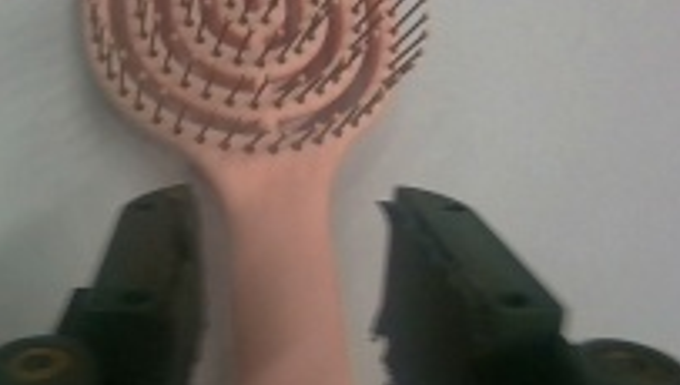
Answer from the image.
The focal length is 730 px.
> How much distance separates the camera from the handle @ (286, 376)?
about 11.5 cm
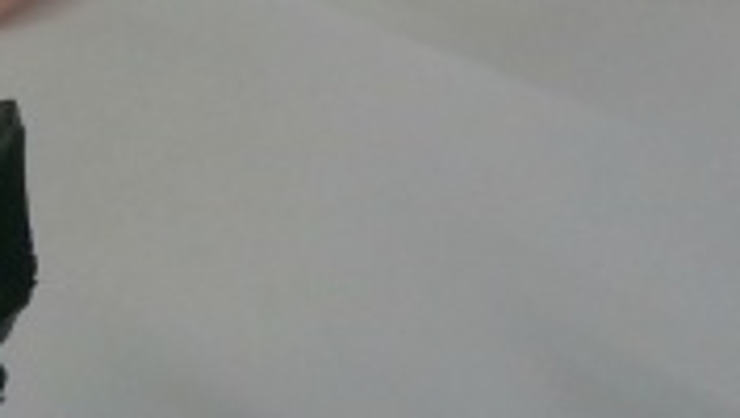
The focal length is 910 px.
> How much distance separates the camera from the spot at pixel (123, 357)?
about 19.5 cm
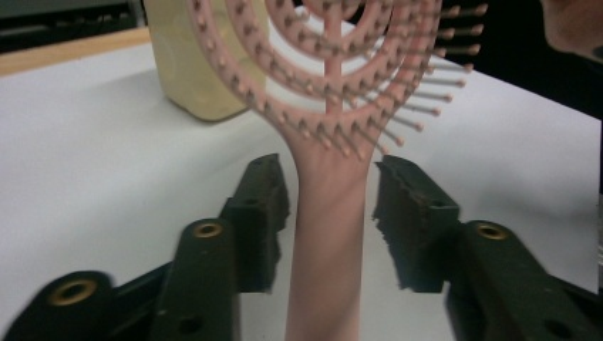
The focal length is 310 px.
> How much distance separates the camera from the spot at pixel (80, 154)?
about 23.7 cm
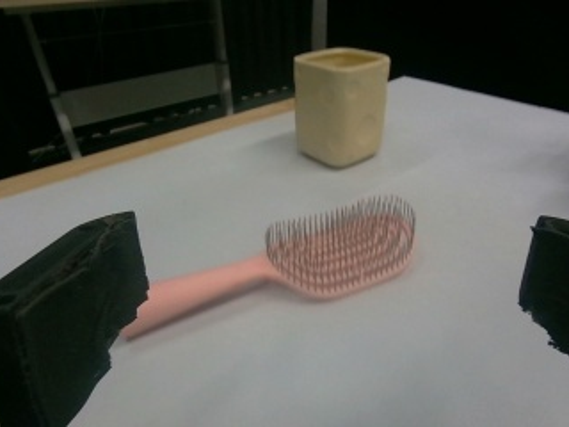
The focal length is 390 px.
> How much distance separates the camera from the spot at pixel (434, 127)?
about 52.8 cm
